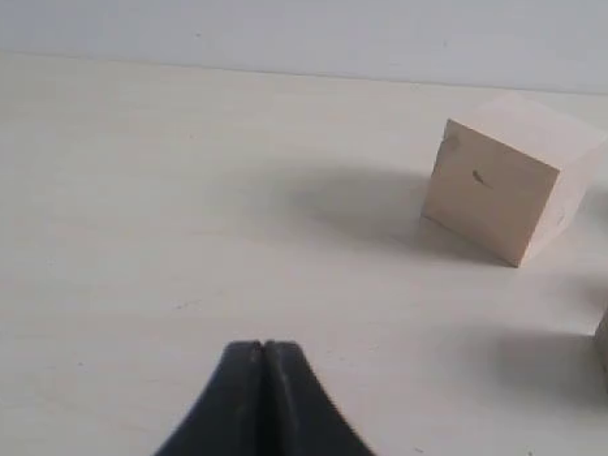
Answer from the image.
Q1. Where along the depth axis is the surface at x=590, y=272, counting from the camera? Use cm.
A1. 44.9 centimeters

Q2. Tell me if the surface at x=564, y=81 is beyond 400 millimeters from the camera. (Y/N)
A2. Y

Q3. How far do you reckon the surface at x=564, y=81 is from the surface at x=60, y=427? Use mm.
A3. 610 millimeters

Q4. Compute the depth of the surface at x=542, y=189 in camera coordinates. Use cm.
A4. 41.0 centimeters

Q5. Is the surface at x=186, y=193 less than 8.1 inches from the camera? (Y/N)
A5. N

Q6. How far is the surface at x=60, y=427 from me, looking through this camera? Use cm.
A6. 29.6 centimeters

